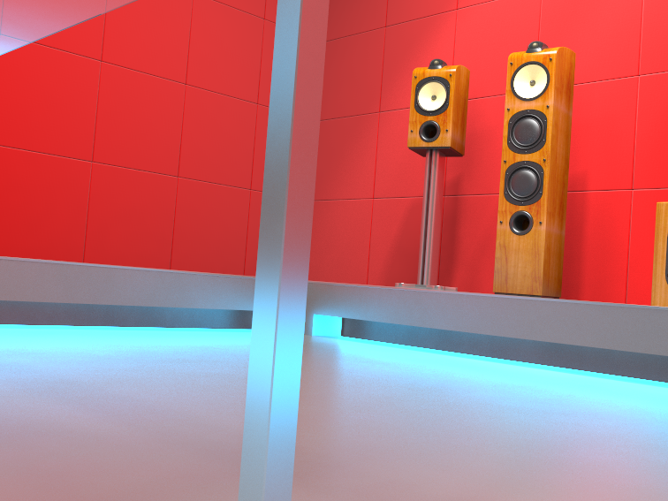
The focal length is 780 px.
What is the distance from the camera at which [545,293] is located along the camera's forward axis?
3142 millimetres

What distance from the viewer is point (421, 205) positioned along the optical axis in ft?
13.9

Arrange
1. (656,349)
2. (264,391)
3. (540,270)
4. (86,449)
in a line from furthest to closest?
(540,270), (656,349), (86,449), (264,391)

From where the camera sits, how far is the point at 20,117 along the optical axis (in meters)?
3.53

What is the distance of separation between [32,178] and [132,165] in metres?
0.54

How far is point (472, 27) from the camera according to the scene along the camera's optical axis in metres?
4.10

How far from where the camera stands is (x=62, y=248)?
3.68m

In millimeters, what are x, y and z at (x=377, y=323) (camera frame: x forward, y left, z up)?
(3610, -200, -337)

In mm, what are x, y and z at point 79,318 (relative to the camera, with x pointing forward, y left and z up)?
(3114, 1024, -273)

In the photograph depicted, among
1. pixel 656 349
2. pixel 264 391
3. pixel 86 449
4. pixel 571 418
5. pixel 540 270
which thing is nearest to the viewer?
pixel 264 391

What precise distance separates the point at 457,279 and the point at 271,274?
3.61m

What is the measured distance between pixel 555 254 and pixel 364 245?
1.48 metres

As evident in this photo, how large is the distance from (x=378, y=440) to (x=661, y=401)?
117 cm

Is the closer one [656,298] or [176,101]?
[656,298]

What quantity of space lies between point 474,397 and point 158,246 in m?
2.53

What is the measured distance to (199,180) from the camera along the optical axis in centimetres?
424

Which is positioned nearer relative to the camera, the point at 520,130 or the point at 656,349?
the point at 656,349

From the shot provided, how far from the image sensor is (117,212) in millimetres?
3885

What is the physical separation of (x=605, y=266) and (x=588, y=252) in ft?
0.33

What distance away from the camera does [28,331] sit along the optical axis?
105 inches

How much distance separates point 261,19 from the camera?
178 inches

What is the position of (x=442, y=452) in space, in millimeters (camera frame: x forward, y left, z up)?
(1203, -165, -308)

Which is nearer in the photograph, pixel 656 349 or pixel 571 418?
pixel 571 418
